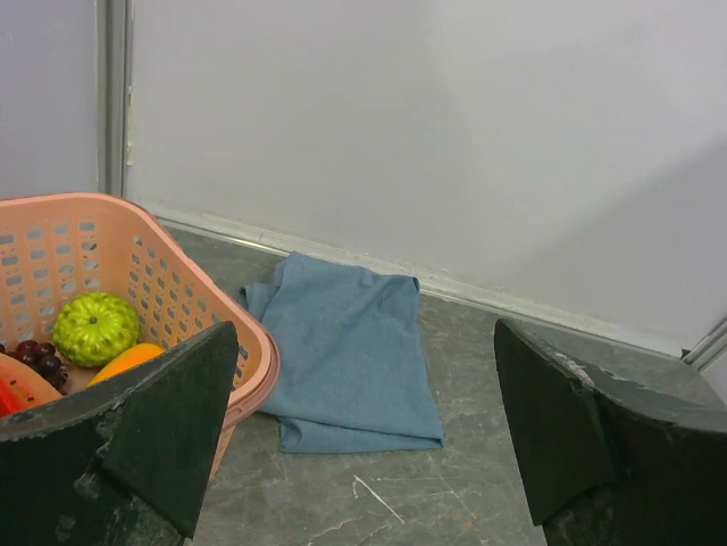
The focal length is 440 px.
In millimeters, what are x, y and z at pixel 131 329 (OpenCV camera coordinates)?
(-248, 59, 457)

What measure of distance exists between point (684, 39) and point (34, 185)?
92.0 cm

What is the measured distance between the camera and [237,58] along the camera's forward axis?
2.018 feet

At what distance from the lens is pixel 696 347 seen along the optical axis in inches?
37.62

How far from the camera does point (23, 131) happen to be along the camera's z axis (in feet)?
1.818

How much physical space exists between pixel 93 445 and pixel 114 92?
0.692 m

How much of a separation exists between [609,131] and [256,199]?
0.574 metres

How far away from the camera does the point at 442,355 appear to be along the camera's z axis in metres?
0.684

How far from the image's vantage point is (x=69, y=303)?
445 mm

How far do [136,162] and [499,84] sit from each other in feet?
1.875

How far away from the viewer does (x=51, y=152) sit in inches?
23.71

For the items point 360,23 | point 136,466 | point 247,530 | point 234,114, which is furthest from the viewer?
point 234,114

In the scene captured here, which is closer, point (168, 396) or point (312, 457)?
point (168, 396)

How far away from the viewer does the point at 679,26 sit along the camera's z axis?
1.954 feet

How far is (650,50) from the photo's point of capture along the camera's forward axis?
0.613 metres

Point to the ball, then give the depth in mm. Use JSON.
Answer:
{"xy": [95, 328], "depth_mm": 436}

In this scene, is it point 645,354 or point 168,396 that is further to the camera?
point 645,354

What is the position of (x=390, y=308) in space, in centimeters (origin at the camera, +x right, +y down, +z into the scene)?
(3.0, 5.6, 68.1)
